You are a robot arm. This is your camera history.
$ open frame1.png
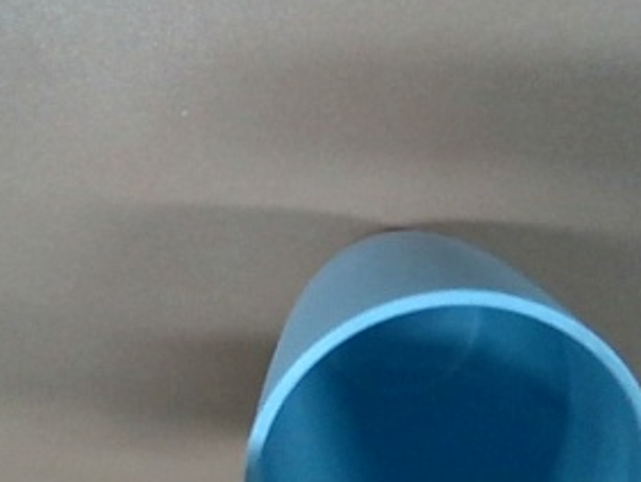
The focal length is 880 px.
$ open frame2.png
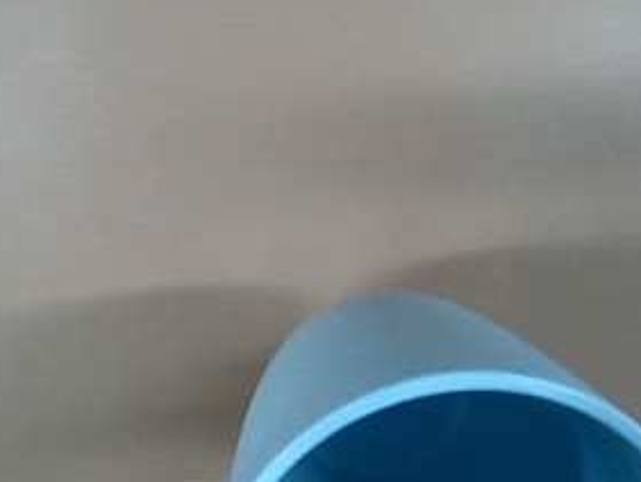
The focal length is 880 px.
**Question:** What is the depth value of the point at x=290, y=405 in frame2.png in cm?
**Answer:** The camera is 14 centimetres from the point at x=290, y=405 in frame2.png.

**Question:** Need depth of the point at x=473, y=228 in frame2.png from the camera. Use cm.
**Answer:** Depth: 28 centimetres.

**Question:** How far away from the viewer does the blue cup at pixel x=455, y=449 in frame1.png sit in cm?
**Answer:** I'd say 24 centimetres.

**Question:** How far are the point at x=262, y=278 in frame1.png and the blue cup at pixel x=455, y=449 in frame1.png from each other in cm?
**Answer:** Around 7 centimetres.

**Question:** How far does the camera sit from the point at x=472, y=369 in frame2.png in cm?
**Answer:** The point at x=472, y=369 in frame2.png sits about 13 centimetres away.

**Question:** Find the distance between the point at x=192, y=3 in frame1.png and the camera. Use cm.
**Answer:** Approximately 24 centimetres.

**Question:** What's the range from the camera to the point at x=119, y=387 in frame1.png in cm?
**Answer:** Close to 27 centimetres.

